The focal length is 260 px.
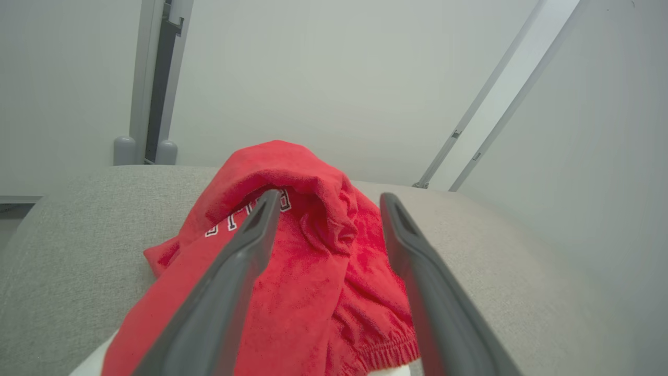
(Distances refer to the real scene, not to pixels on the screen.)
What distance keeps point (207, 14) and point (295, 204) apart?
0.507 m

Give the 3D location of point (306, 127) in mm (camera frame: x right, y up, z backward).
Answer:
(-75, 169, -748)

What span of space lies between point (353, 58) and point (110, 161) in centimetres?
63.1

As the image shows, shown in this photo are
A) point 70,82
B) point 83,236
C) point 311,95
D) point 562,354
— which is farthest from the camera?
point 311,95

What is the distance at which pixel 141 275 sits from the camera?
0.192 m

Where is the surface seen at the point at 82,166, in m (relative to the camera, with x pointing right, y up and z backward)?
(-0.525, 0.040, -0.520)

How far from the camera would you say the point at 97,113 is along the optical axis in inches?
18.92

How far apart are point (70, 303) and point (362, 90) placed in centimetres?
75.9

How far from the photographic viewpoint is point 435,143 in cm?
114.8

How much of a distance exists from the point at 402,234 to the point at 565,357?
386 millimetres

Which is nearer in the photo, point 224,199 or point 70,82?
point 224,199

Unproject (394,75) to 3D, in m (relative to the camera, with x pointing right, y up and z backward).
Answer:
(0.195, 0.342, -0.794)

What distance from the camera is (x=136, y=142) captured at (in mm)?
549

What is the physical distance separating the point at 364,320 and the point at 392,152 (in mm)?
920

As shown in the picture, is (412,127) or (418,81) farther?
(412,127)

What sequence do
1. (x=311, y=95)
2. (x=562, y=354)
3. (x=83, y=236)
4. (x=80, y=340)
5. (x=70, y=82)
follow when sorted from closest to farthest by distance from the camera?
(x=80, y=340)
(x=83, y=236)
(x=562, y=354)
(x=70, y=82)
(x=311, y=95)

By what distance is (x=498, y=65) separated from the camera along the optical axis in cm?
103.1

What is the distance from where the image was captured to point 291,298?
0.442ft

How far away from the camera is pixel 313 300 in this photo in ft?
0.442

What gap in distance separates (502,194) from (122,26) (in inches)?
47.02

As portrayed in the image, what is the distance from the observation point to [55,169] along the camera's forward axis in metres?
0.495

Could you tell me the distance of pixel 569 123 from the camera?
2.596 ft

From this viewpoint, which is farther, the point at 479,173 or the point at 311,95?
the point at 479,173
